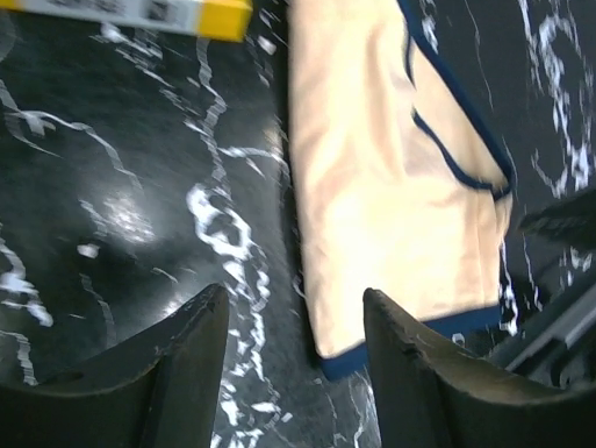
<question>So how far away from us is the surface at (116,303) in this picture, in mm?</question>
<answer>208 millimetres.</answer>
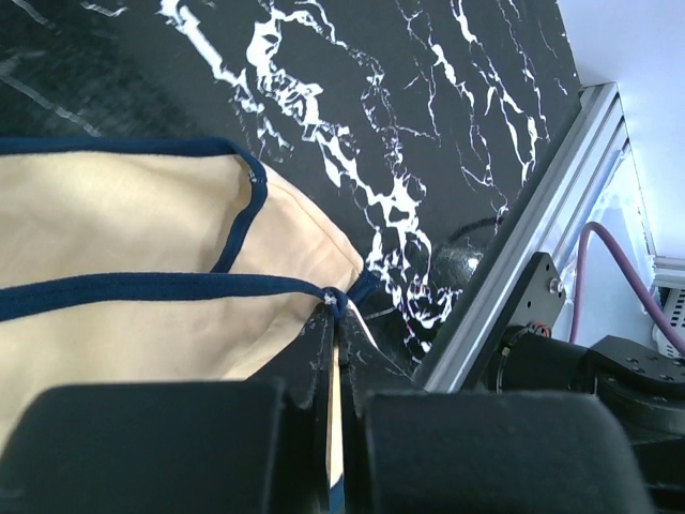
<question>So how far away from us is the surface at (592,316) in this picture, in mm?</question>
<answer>456 millimetres.</answer>
